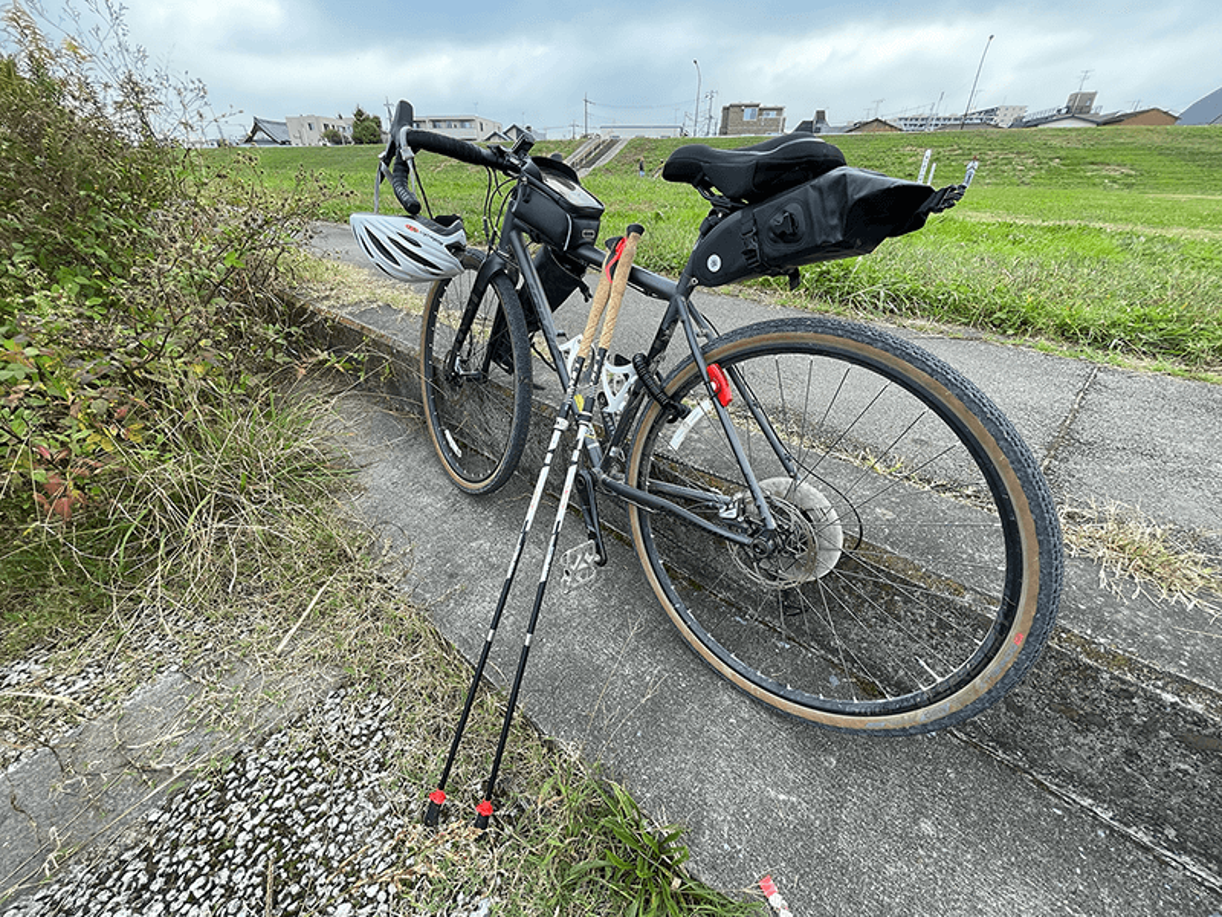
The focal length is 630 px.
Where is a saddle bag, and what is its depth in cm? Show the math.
Location: (814, 225)
Endpoints: (695, 259), (961, 188)
Size in the image = sqrt((961 - 695)**2 + (259 - 188)**2) = 275 px
Physical size ~ 37.2 cm
Distance = focal length * physical size / size in the image = 630 * 37.2 / 275 = 85.2 cm
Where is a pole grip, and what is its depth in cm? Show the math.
Location: (620, 283)
Endpoints: (602, 349), (636, 223)
Size in the image = sqrt((636 - 602)**2 + (349 - 223)**2) = 131 px
Physical size ~ 21.3 cm
Distance = focal length * physical size / size in the image = 630 * 21.3 / 131 = 102.4 cm
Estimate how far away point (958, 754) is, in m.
0.997
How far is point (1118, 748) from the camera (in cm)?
85.5
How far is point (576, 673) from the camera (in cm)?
115.0
